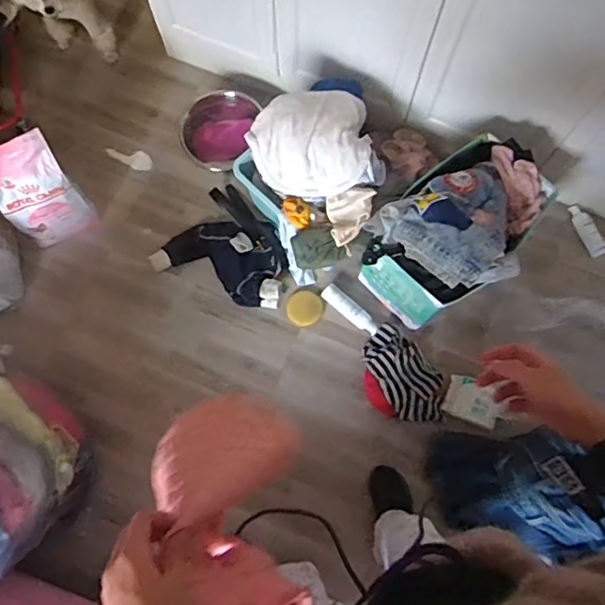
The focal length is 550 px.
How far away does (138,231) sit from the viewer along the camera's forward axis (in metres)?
1.605

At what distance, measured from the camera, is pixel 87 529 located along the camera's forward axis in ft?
4.517

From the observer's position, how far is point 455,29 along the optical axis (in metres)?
1.255

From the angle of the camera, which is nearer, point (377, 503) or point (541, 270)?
point (377, 503)

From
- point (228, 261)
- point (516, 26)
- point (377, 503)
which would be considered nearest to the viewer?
point (516, 26)

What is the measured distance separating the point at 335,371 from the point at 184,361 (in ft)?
1.380

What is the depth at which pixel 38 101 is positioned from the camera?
166.8 cm

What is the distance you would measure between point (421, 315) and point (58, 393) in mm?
989

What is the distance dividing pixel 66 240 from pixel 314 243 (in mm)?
810

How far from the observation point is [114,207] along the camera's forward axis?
1668mm

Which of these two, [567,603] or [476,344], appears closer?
[567,603]

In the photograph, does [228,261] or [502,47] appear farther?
[228,261]

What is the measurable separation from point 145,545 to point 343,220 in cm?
98.9

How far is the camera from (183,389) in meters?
1.509

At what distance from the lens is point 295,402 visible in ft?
4.876

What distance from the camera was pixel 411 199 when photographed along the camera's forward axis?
1269mm

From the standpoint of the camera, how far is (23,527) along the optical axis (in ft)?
3.472

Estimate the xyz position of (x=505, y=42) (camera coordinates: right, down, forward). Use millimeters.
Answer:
(471, -601, 1270)

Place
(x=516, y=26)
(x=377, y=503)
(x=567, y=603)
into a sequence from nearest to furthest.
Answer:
(x=567, y=603), (x=516, y=26), (x=377, y=503)

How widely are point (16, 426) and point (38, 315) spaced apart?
452 mm

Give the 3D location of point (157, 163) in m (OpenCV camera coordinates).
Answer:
(-0.452, -0.431, 1.708)

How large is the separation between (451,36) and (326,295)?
71.3 cm

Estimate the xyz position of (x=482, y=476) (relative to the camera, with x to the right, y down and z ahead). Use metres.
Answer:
(0.451, 0.437, 1.376)
